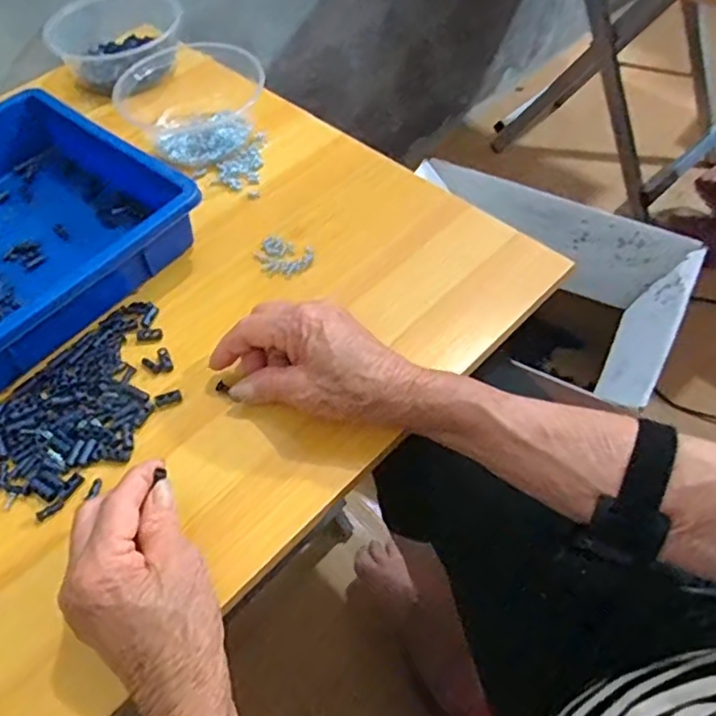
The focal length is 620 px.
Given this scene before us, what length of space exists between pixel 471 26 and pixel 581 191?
39.8 centimetres

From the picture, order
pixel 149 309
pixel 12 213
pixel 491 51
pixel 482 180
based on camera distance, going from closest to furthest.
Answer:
1. pixel 149 309
2. pixel 12 213
3. pixel 482 180
4. pixel 491 51

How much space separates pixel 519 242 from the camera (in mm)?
508

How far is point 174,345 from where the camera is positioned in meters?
0.46

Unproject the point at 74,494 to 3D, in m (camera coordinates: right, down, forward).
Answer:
(-0.183, 0.087, 0.394)

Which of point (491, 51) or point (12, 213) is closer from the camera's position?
point (12, 213)

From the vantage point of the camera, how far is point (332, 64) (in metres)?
1.06

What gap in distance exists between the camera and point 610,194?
124.7 centimetres

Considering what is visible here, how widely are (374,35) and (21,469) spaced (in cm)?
98.8

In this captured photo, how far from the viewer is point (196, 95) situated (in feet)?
2.06

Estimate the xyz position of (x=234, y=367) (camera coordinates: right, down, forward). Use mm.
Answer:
(-89, 6, 440)

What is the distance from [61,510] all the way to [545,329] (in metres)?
0.81

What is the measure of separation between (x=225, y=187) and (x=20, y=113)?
8.02 inches

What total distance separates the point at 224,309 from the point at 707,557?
349 millimetres

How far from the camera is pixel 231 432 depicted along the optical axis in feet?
1.38

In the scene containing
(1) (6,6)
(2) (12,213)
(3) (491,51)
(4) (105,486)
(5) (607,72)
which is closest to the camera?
(4) (105,486)

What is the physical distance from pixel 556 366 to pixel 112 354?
75.4 centimetres

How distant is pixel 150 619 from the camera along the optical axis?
0.997 ft

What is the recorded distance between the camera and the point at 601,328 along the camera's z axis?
1.00m

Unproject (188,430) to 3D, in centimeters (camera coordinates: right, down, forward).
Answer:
(-11.8, 4.9, 42.3)

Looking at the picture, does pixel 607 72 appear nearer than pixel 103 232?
No

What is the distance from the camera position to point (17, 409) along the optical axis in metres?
0.43

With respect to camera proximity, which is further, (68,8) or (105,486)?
(68,8)
